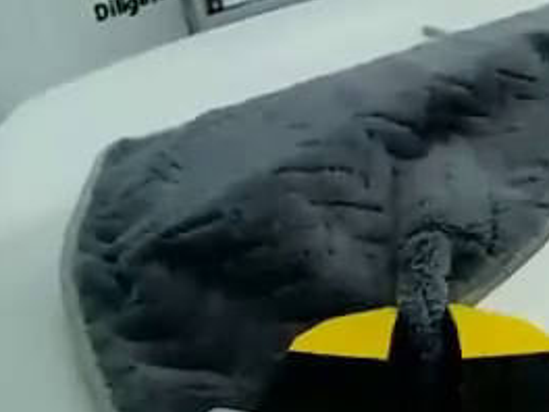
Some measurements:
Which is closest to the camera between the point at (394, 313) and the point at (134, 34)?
point at (394, 313)
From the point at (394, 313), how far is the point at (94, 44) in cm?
278.6
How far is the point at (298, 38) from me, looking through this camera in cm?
58.3
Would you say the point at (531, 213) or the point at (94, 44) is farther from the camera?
point at (94, 44)
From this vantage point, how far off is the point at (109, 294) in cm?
17.6
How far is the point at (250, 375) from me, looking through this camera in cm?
13.0
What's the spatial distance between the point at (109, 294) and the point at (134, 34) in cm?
269.3
